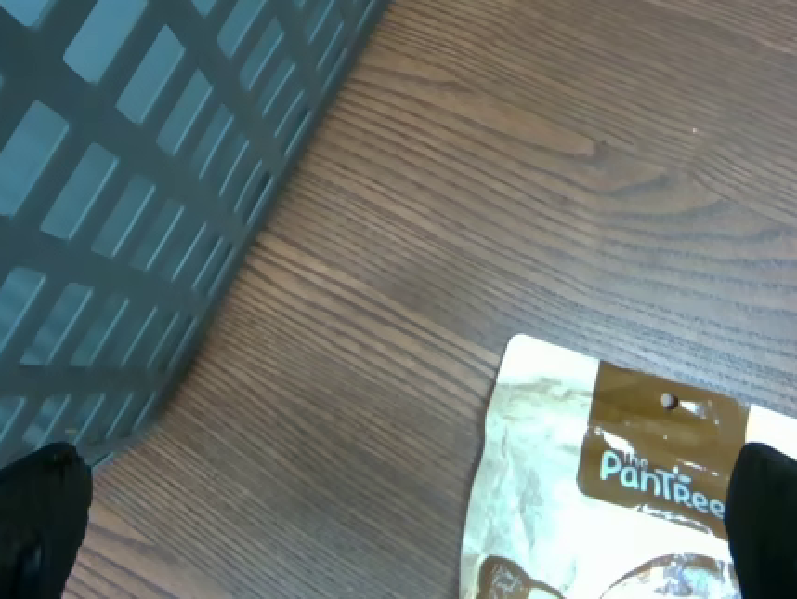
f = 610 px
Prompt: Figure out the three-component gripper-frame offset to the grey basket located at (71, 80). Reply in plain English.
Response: 7.5 centimeters left, 5.0 centimeters up and 7.3 centimeters forward to reach the grey basket.

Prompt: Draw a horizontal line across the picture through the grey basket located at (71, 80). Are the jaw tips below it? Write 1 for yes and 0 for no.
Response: 1.

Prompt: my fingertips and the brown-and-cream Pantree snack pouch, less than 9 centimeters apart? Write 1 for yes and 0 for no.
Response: 0

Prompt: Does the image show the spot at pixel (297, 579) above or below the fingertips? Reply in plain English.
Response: In the image, the spot at pixel (297, 579) is below the fingertips.

